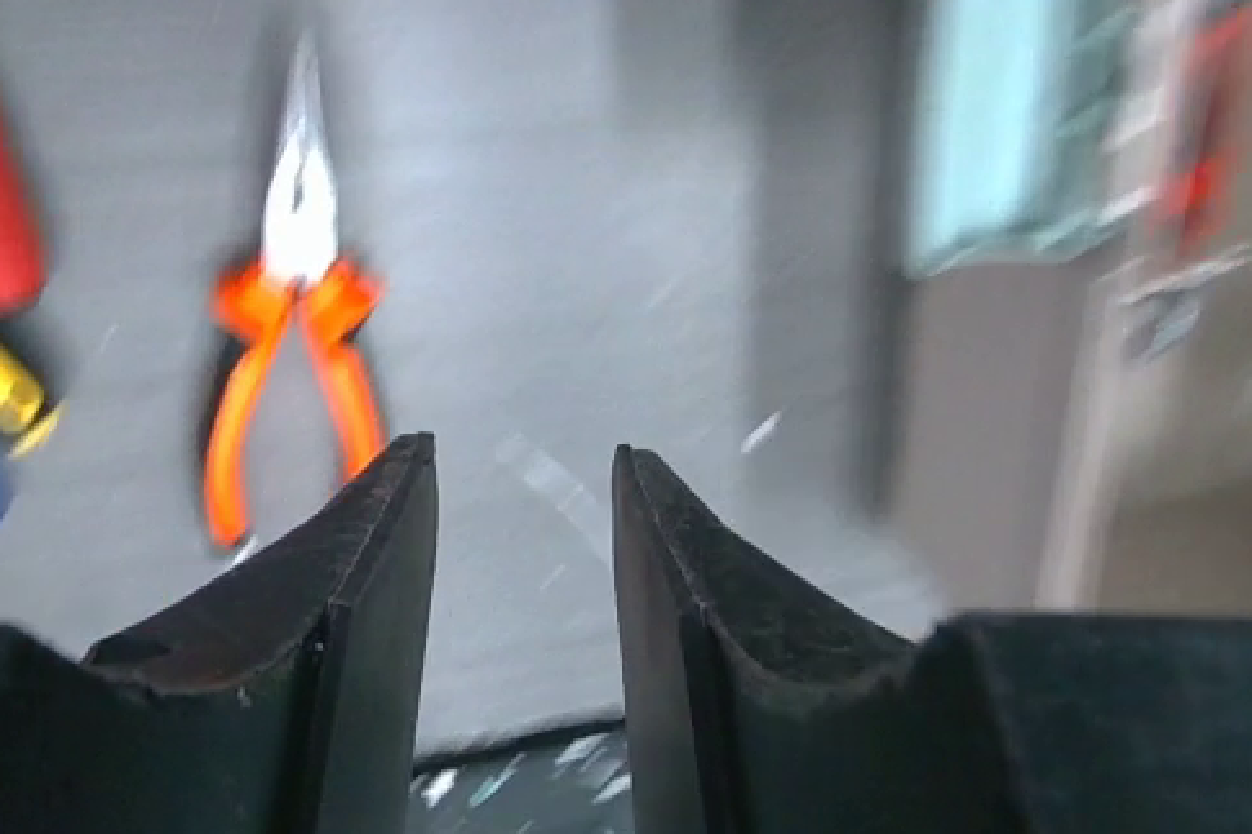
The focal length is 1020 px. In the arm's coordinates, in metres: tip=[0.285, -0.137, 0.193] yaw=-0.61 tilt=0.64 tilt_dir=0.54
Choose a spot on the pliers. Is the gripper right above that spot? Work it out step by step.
Pliers: at (303, 274)
Spot straight below the gripper: (360, 233)
Gap right in the image ≈ -0.019 m
Gap up in the image ≈ -0.008 m
Image right, in the arm's axes = (cos(yaw), sin(yaw)) = (cos(-0.61), sin(-0.61)) = (0.820, -0.573)
Image up, in the arm's axes = (-sin(yaw), cos(yaw)) = (0.573, 0.820)
Move = gap right × image right + gap up × image up = -0.019 × (0.820, -0.573) + (-0.008) × (0.573, 0.820) = (-0.020, 0.004) m
Goal = tip + move = (0.285, -0.137) + (-0.020, 0.004) = (0.265, -0.133) m
Length of the move = √((-0.020)² + 0.004²) = 0.02040 m
Lined up (within 0.02 m)? 0.02040 ≥ 0.02, so no
